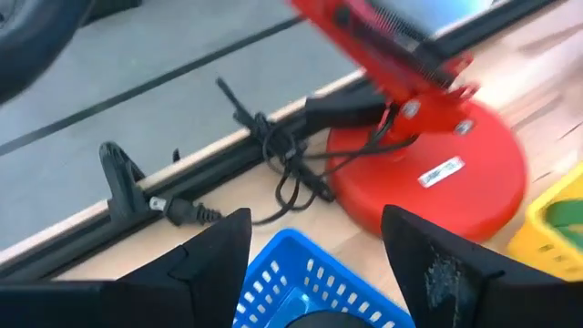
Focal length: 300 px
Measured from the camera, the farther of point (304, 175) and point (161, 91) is point (161, 91).
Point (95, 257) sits 22.1 centimetres from the camera.
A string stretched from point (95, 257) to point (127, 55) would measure 201.7 centimetres.
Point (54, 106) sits 164.1 centimetres from the camera.
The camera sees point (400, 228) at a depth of 9.2 centimetres.
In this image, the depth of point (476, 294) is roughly 6.1 centimetres.
